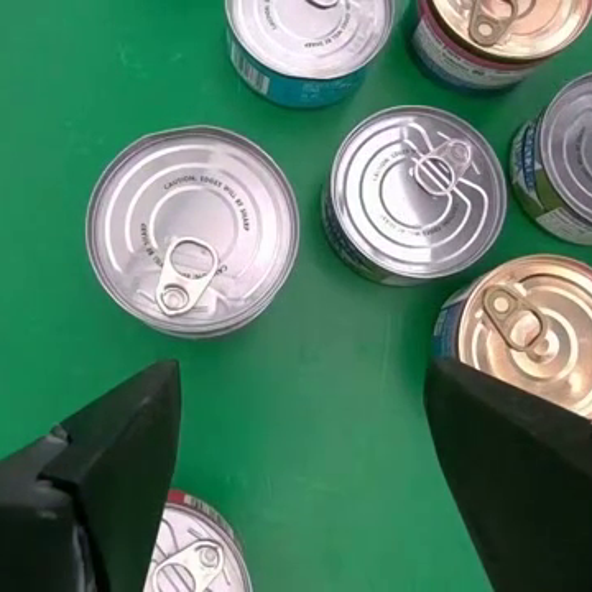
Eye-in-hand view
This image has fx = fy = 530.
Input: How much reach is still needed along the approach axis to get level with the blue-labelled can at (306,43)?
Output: 19.4cm.
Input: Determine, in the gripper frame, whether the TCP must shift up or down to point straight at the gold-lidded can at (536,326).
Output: Down.
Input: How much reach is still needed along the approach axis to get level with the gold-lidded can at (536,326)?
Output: 12.4cm.
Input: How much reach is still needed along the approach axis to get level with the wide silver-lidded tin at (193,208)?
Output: 12.0cm.
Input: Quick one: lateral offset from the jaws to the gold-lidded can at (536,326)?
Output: 12.1cm to the right.
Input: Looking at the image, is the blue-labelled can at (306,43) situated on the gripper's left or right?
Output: Right.
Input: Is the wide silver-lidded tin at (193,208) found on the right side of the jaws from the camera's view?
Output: No.
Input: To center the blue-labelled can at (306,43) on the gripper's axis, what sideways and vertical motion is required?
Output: 2.0cm to the right, then 7.9cm up.
